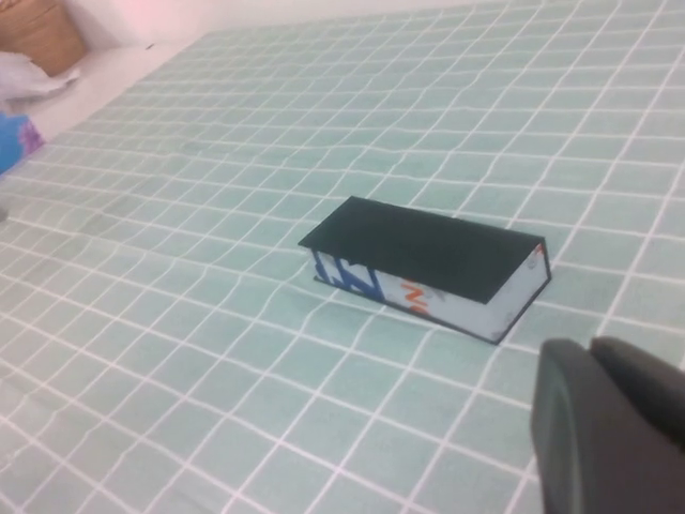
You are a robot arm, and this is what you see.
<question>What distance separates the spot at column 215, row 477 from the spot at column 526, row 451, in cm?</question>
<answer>18.3</answer>
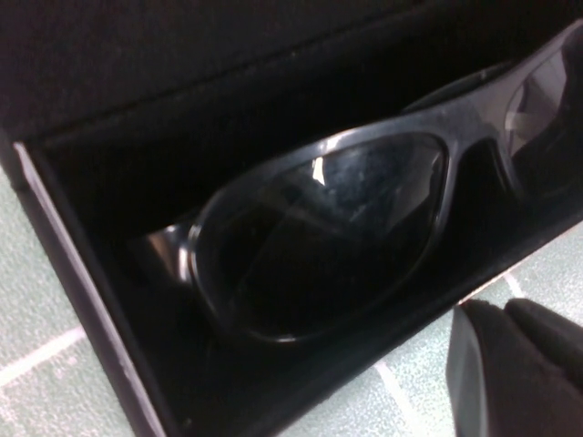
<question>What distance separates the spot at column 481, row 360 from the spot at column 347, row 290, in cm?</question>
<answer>3.4</answer>
